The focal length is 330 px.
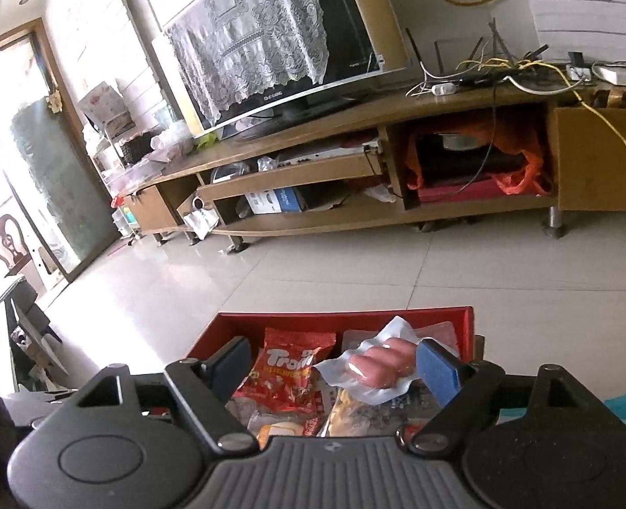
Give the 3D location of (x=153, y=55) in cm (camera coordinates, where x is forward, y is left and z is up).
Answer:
(133.5, 82.8, 102.1)

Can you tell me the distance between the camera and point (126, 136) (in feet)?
5.434

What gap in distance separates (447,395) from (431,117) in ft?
2.561

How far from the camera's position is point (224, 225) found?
4.027 feet

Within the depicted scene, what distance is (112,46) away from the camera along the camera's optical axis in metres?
1.397

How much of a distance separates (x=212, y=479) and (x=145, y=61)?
187.8 cm

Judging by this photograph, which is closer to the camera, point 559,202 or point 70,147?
point 559,202

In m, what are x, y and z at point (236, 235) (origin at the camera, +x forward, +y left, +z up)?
(1.157, 0.269, 0.068)

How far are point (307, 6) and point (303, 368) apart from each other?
0.926 meters

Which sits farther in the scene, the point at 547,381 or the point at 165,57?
the point at 165,57

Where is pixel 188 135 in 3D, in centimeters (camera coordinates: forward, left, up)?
(138.6, 57.4, 54.5)

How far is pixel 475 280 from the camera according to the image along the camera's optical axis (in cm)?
70.5

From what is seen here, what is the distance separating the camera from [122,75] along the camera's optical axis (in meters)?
1.497

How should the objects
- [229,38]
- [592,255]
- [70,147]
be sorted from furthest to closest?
1. [70,147]
2. [229,38]
3. [592,255]

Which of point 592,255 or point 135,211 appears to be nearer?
point 592,255

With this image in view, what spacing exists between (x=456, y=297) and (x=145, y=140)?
1683 mm

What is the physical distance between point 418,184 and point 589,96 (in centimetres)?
46.7

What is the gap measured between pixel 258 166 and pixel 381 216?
1.256 ft

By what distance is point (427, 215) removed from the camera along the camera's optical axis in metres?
0.795

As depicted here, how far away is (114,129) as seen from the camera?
1591mm

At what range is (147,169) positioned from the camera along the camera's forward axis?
131.1cm

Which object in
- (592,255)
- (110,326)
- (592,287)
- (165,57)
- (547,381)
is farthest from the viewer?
(110,326)

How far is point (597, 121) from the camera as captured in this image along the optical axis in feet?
1.396
